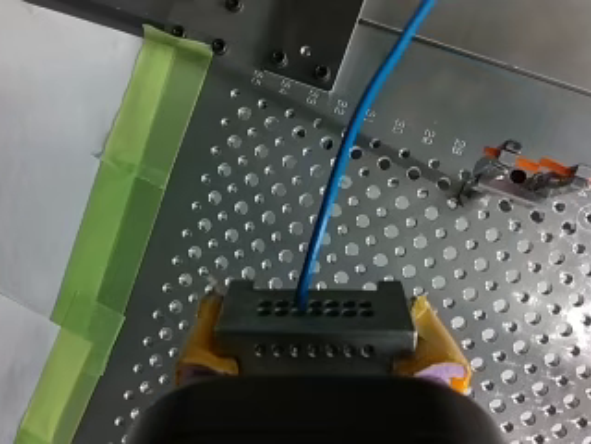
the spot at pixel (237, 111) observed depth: 38 cm
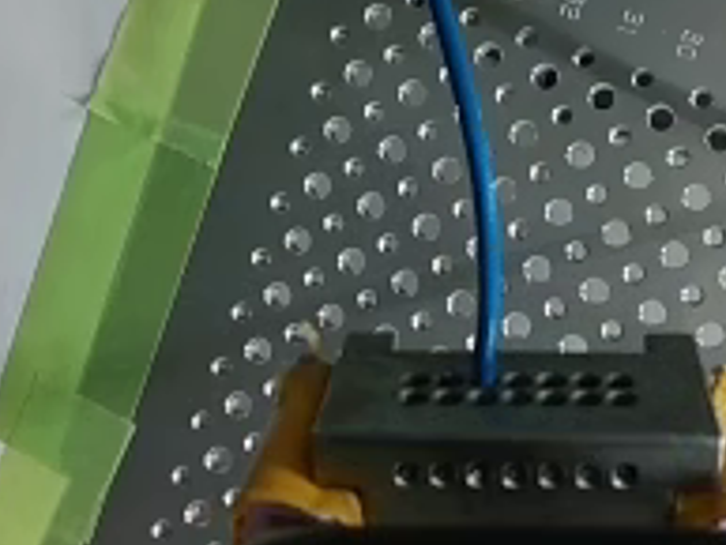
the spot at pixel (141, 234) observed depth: 40 cm
